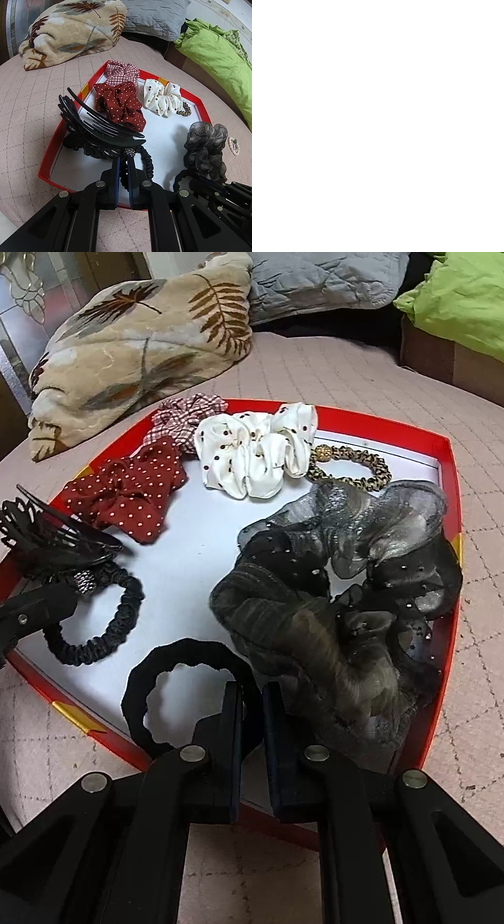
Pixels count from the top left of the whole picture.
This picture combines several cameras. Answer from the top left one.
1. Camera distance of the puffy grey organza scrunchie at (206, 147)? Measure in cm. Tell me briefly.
Approximately 14.0cm.
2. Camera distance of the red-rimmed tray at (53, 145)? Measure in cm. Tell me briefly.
Approximately 11.2cm.
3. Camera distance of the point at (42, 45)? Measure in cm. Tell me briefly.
Approximately 18.1cm.
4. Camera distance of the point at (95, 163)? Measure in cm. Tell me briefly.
Approximately 13.4cm.
